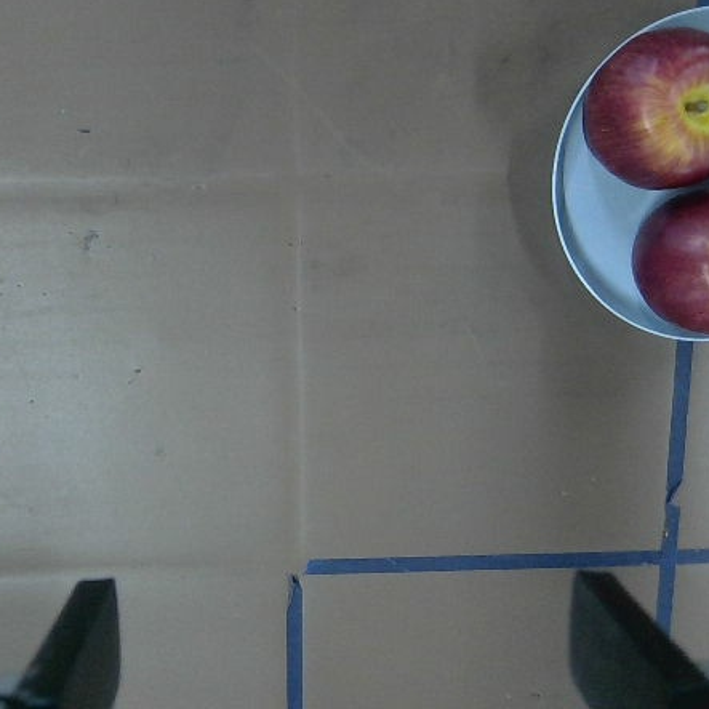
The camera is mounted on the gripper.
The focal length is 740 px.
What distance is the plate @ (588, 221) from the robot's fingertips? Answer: Roughly 33.0 cm.
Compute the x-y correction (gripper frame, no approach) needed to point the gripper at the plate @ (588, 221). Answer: Right by 15.8 cm / up by 9.0 cm.
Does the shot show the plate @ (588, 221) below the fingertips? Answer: No.
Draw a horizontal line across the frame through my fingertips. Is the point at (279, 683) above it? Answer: No.
